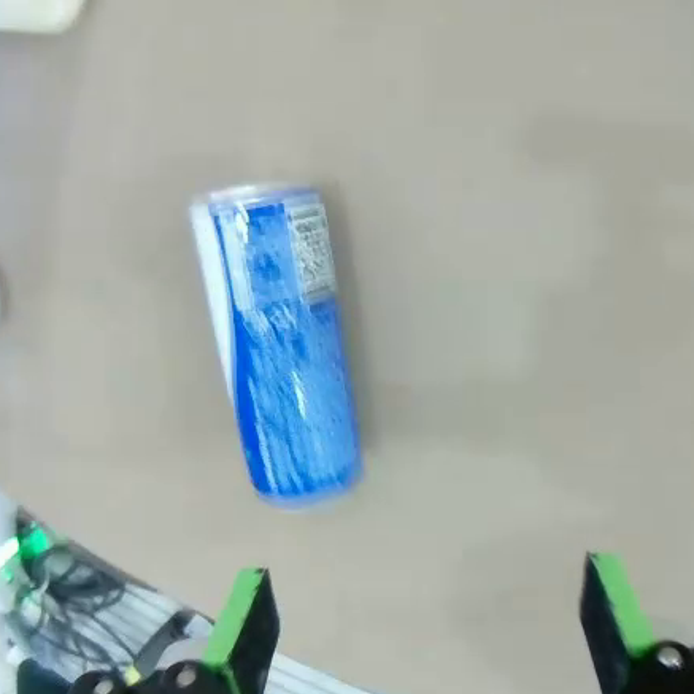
what is distance of the blue can at column 261, row 234 to the camera
Use cm. Roughly is fine. 20 cm
Does the blue can at column 261, row 234 stretch wider than 10 cm? Answer yes or no. no
Actual length of the blue can at column 261, row 234, please. Use cm. Roughly is fine. 13 cm
